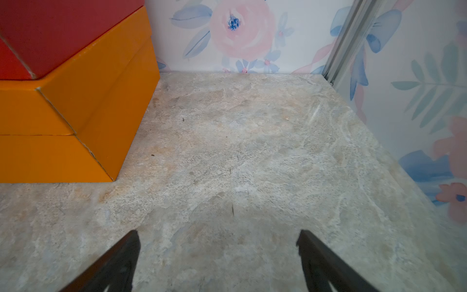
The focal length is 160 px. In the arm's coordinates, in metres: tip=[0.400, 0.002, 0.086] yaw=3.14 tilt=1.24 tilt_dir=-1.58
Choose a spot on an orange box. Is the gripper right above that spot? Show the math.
Orange box: at (72, 116)
Where the gripper would land: (221, 267)
Gap right in the picture ≈ -0.127 m
Gap up in the picture ≈ 0.081 m
Picture right, in the arm's axes = (cos(yaw), sin(yaw)) = (cos(3.14), sin(3.14)) = (-1.000, 0.002)
Picture up, in the arm's axes = (-sin(yaw), cos(yaw)) = (-0.002, -1.000)
Move = gap right · picture right + gap up · picture up = -0.127 · (-1.000, 0.002) + 0.081 · (-0.002, -1.000) = (0.127, -0.081) m
Target = tip + move = (0.400, 0.002) + (0.127, -0.081) = (0.527, -0.079) m
Length of the move = √(0.127² + (-0.081)²) = 0.151 m
Lined up (within 0.02 m)? 0.151 ≥ 0.02, so no
